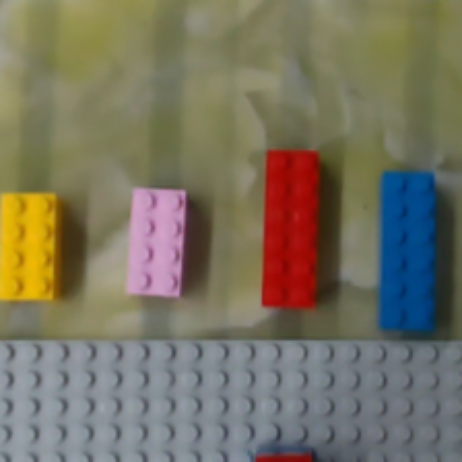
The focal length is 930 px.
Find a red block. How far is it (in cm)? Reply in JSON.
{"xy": [291, 166], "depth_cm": 27.2}
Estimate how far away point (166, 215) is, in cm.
27.0
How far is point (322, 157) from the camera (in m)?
0.283
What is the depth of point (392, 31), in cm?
28.8
